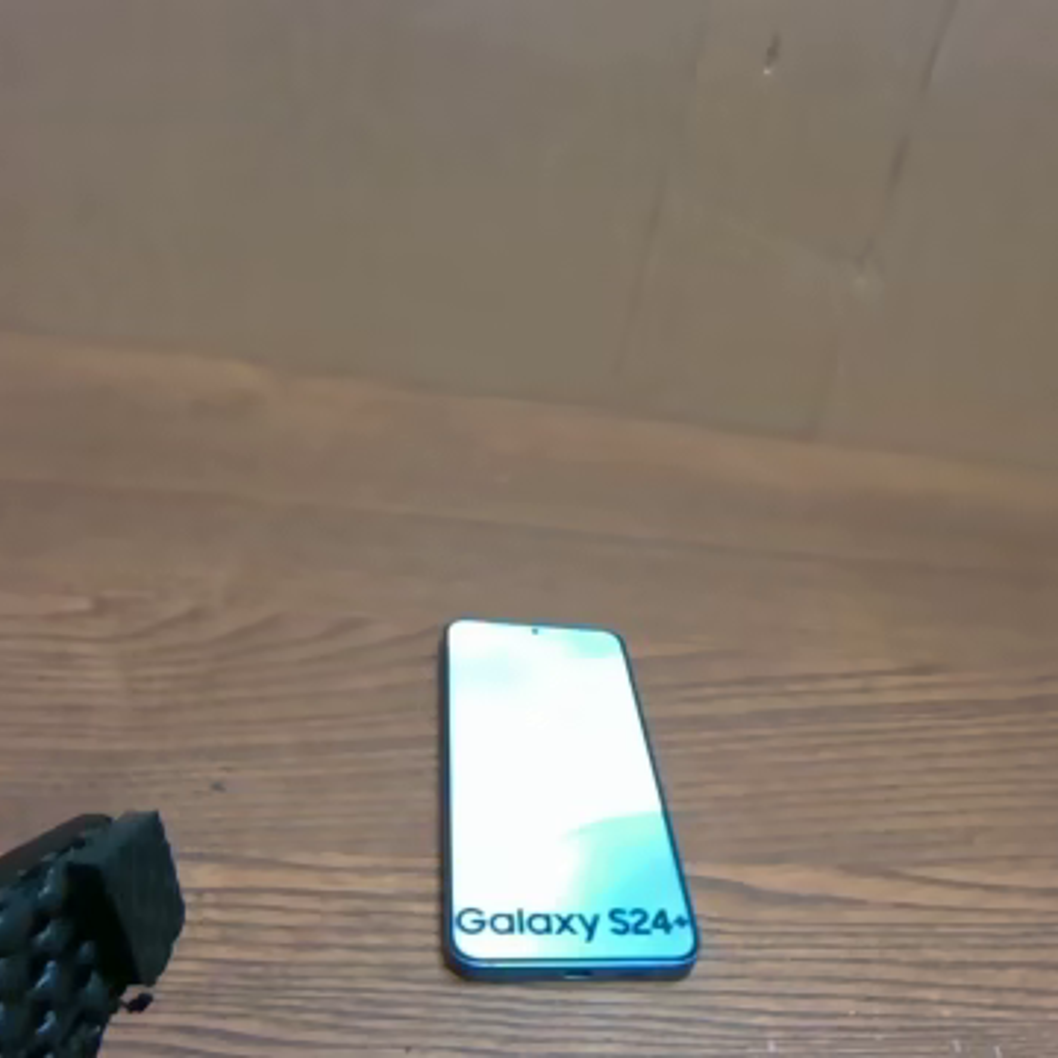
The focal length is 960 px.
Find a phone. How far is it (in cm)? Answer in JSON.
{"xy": [565, 900], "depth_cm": 28.3}
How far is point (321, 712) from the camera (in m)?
0.342
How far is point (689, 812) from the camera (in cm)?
33.8
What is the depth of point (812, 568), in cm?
50.9
